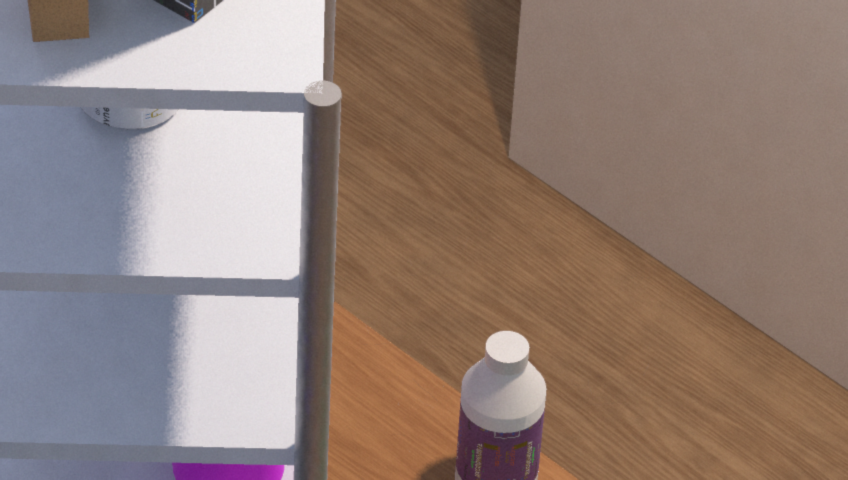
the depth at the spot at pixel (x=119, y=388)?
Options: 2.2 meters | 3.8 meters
2.2 meters

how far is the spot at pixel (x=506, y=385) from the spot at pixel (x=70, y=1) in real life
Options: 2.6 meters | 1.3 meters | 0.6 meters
0.6 meters

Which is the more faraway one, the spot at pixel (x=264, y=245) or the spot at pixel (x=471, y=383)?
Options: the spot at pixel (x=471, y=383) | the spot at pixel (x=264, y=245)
the spot at pixel (x=471, y=383)

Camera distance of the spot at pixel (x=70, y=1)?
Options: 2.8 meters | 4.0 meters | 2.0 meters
2.0 meters

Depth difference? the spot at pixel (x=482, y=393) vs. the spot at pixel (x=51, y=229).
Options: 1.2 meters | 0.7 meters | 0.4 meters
0.4 meters

